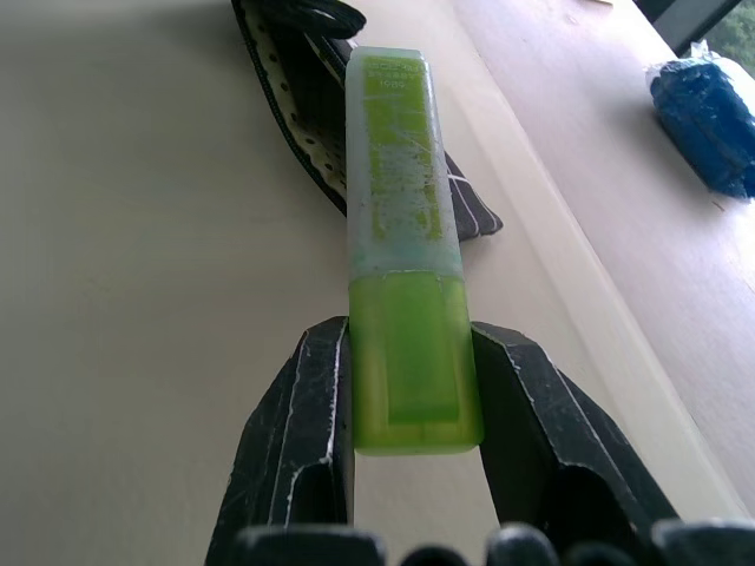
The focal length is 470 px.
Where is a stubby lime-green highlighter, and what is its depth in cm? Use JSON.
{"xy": [415, 406], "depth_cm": 8.3}
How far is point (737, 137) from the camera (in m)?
0.392
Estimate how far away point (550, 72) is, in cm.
40.7
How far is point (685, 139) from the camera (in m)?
0.416
